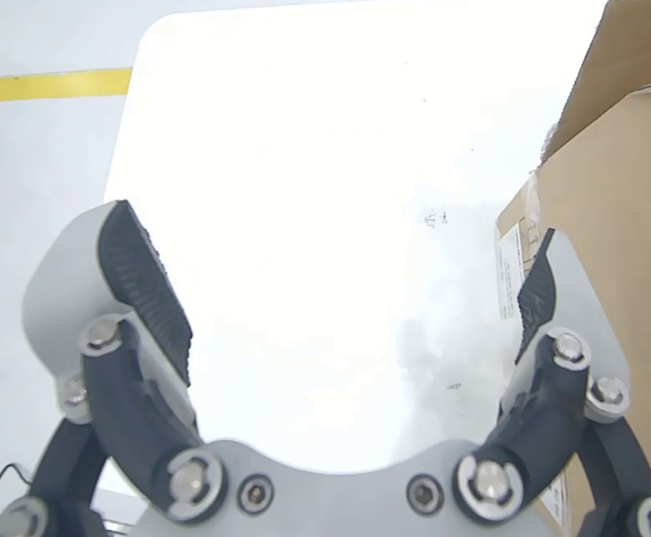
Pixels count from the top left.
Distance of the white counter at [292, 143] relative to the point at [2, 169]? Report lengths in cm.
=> It's about 140.0 cm.
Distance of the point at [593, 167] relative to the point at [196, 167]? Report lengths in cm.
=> It's about 42.3 cm.
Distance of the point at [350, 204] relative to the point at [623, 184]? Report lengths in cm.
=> It's about 29.7 cm.
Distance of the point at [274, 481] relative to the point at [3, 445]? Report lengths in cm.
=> It's about 153.6 cm.
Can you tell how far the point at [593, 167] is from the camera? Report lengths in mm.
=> 184 mm or so.
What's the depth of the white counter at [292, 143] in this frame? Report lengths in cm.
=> Close to 46.0 cm.
